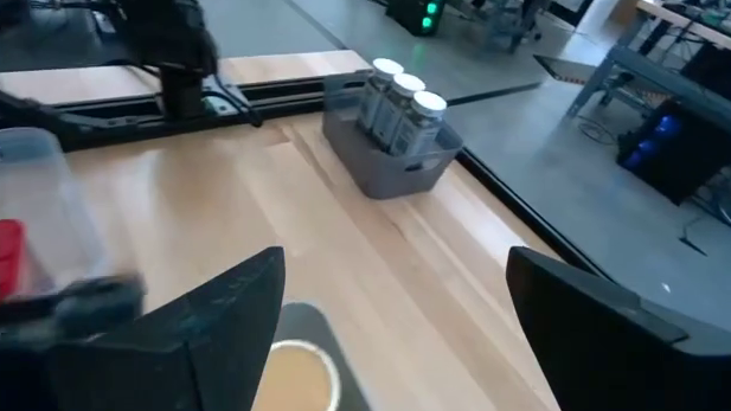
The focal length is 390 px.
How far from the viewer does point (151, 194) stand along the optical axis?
44.3cm

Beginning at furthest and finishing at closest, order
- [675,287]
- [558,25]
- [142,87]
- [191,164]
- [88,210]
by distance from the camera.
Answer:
[558,25]
[675,287]
[142,87]
[191,164]
[88,210]

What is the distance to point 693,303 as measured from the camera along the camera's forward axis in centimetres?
188.8

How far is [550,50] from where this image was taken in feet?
13.269

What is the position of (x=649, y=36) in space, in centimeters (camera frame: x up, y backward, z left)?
(124.7, -283.2, -209.4)

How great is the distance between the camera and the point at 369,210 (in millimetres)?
514

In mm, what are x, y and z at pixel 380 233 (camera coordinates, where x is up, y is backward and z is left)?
(-36, -490, -19)

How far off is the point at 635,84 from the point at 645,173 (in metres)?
0.813

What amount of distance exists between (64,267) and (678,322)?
0.449 metres

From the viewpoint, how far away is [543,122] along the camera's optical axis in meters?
2.890

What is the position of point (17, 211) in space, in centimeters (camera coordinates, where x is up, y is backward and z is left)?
(-0.6, -38.7, 35.8)

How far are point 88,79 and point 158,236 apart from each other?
12.53 inches

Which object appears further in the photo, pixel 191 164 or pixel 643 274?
pixel 643 274

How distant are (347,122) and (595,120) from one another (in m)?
3.207

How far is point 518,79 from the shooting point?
132.37 inches

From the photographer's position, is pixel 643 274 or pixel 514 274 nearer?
pixel 514 274

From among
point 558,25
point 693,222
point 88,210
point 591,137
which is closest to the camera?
point 88,210

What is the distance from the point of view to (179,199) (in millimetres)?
449

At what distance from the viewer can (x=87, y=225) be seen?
392mm

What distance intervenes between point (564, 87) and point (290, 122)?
360.1 cm

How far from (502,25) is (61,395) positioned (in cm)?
427.3

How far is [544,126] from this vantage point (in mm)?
2847

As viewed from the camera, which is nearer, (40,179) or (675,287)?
(40,179)
